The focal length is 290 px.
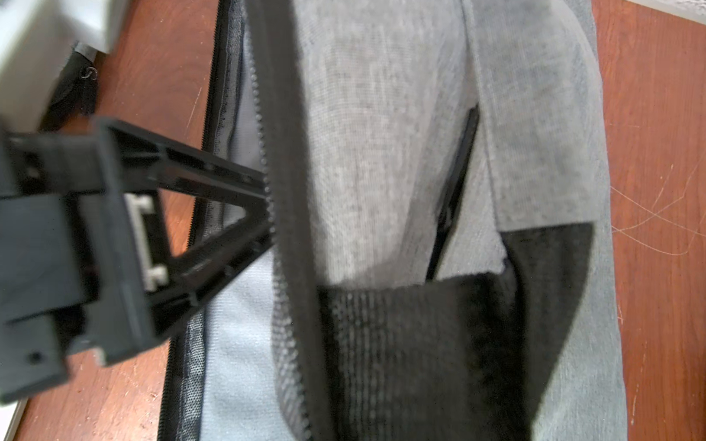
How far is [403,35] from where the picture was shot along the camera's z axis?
7.8 cm

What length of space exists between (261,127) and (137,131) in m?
0.071

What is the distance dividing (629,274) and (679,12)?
28.9 centimetres

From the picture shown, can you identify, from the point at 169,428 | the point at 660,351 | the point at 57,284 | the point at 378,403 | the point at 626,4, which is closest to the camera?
the point at 378,403

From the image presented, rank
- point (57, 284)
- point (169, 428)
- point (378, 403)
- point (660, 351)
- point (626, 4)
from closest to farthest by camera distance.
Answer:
point (378, 403) < point (57, 284) < point (169, 428) < point (660, 351) < point (626, 4)

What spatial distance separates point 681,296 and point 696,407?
8.7 cm

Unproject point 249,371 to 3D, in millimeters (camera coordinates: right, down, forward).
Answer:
(-75, 103, 208)

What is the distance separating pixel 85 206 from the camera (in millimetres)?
91

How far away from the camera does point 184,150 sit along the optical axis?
126 millimetres

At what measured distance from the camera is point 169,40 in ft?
0.852

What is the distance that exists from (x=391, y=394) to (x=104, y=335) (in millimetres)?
94

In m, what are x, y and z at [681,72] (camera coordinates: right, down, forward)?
(0.345, -0.145, 0.309)

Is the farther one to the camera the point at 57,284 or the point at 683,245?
the point at 683,245

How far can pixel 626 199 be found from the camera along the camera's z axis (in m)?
0.270

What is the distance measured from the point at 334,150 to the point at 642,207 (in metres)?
0.342

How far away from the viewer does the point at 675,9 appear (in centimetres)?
32.5

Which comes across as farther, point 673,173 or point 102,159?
point 673,173

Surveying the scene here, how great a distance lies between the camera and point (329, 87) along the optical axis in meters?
0.070

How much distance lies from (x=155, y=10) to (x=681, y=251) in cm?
51.9

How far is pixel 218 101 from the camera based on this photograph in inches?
9.68

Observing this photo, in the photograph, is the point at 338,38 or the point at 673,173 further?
the point at 673,173

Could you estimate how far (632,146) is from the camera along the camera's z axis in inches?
11.15

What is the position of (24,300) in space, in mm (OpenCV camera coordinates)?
(-90, 21, 79)
